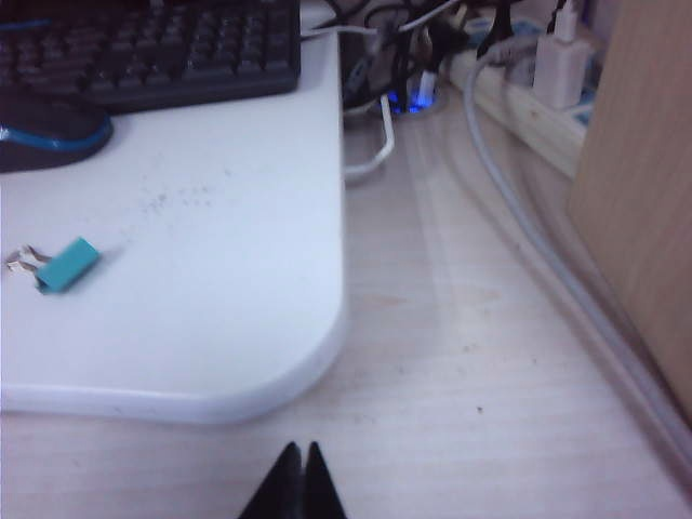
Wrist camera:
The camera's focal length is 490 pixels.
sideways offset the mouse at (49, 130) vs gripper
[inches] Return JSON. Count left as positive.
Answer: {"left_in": 6.8}
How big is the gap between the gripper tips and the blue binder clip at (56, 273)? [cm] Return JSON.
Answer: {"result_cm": 17.2}
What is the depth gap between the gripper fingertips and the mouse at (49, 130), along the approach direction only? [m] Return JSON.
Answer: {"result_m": 0.220}
